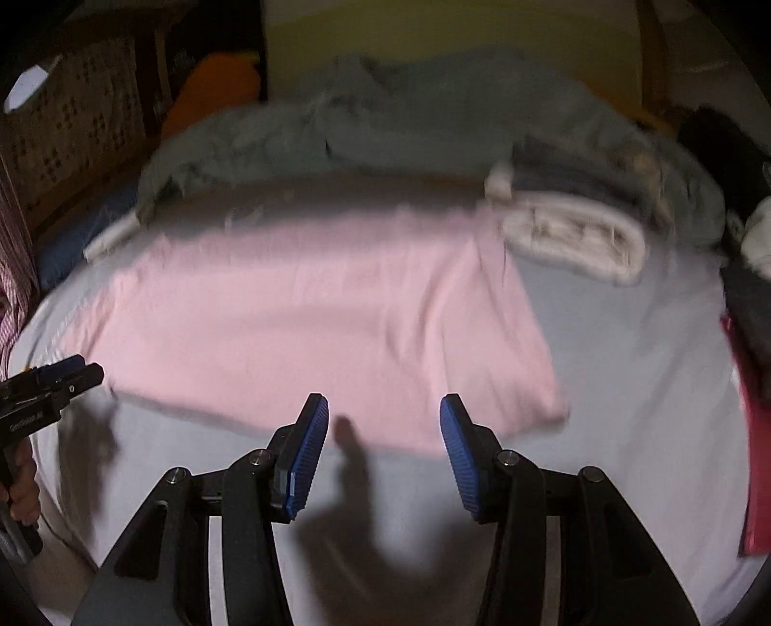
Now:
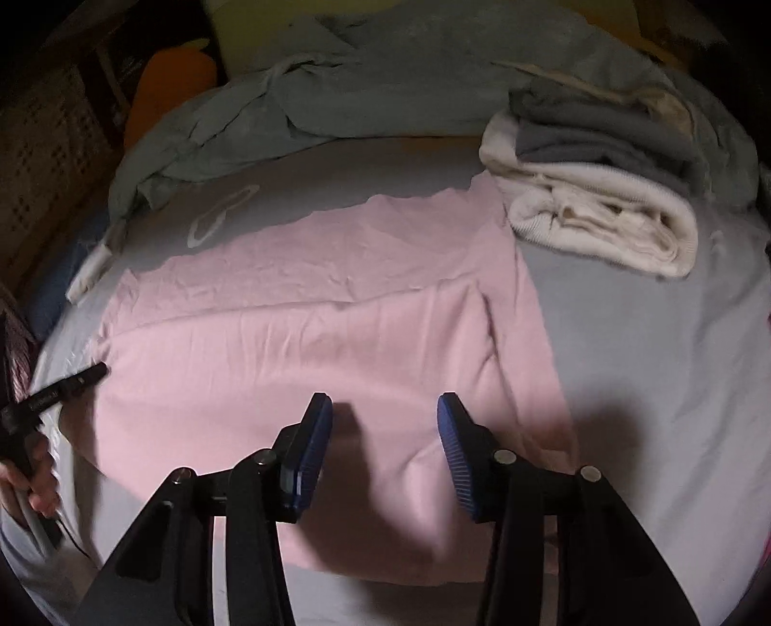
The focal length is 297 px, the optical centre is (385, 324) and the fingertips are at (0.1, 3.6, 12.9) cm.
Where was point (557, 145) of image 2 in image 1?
[540, 179]
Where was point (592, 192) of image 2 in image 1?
[564, 212]
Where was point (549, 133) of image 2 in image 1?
[535, 171]
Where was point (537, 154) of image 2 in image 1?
[525, 185]
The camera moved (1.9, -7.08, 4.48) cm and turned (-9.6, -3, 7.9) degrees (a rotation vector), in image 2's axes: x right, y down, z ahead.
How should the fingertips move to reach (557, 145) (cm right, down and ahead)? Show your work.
Match in image 1: (540, 179)
Lens distortion: large, but it mostly cancels out here
Corrected for the turn = (540, 179) rotated by (9.6, 3, -7.9) degrees = (551, 80)
Disparity in y = 80 - 145 = -65 px
Pixels from centre = 80 - 324 = -244 px
Depth = (focal length * move down - pixels from centre * move ahead) / disparity = (297 * (-7.08) - (-244) * 4.48) / (-65) = (-2102.76 - (-1093.12)) / (-65) = -1009.64 / (-65) = 15.5 cm
Right of the camera: about 12.2 cm
Down from the camera: about -12.7 cm
Offset = (right, down, depth) - fingertips = (12.2, -12.7, 15.5) - (0.1, 3.6, 12.9) = (12.1, -16.3, 2.6) cm
Is that point where the fingertips would close? no
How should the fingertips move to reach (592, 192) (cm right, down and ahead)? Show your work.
Match in image 1: (564, 212)
Lens distortion: too large to triangulate
Estimated depth: about 14.6 cm
Right of the camera: about 13.8 cm
Down from the camera: about -8.8 cm
Offset = (right, down, depth) - fingertips = (13.8, -8.8, 14.6) - (0.1, 3.6, 12.9) = (13.7, -12.4, 1.7) cm
Is that point where the fingertips would close? no
